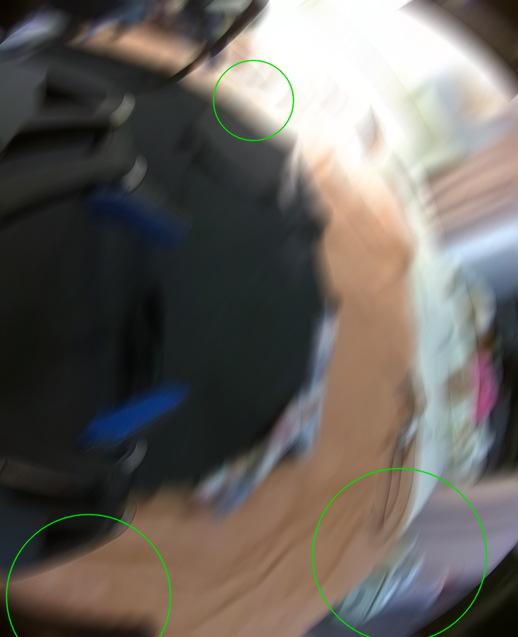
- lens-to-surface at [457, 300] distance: 100.9 centimeters
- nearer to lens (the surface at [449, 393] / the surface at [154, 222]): The surface at [154, 222]
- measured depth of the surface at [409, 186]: 84.3 centimeters
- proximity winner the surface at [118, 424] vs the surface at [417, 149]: The surface at [118, 424]
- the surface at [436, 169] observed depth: 104.1 centimeters
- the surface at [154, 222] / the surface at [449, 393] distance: 146.0 centimeters
